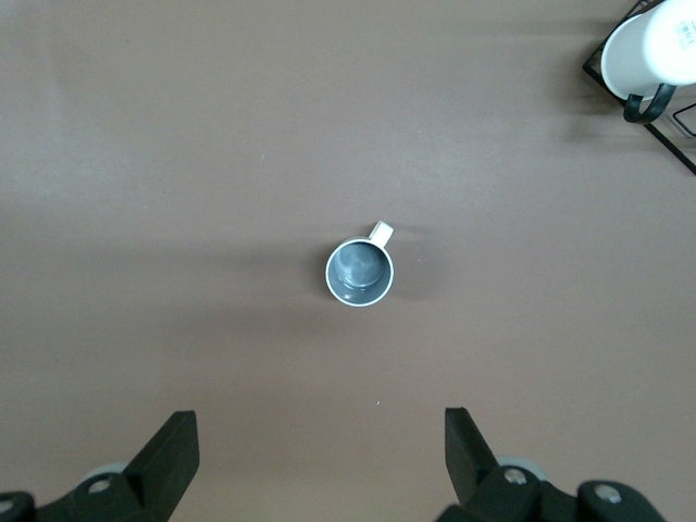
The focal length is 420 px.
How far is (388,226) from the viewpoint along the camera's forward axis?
594 millimetres

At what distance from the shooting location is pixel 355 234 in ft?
2.00

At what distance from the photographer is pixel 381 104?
58.4cm

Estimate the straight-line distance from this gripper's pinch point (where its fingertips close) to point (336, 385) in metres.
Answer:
0.50

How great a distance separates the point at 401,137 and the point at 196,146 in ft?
0.96

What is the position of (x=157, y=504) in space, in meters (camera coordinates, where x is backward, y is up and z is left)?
(-0.119, -0.069, 0.055)

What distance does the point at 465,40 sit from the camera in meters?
0.57

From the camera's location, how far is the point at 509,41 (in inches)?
22.29

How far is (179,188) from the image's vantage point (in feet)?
2.00

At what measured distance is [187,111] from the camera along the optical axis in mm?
594

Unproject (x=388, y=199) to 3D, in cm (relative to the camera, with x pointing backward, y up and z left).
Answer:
(-60.2, 9.0, -5.4)

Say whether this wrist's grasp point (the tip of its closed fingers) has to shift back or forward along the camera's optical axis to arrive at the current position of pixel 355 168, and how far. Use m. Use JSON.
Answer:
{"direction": "forward", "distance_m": 0.434}

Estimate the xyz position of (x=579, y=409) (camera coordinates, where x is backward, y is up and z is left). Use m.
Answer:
(-0.636, -0.224, -0.348)

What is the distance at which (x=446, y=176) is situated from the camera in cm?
59.5

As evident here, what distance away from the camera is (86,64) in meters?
0.59

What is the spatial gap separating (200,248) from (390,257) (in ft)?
0.92

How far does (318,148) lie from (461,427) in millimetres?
518

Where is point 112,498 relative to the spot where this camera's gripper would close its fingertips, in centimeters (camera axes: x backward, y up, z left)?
(6.5, 0.4, 4.6)

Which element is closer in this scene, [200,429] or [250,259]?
[250,259]

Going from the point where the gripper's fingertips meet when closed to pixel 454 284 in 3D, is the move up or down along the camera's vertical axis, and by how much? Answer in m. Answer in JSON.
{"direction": "up", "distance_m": 0.028}

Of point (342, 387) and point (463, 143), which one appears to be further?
point (342, 387)

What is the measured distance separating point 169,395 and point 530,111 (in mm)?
681

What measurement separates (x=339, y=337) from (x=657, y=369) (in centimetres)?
47.7

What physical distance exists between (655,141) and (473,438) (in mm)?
635
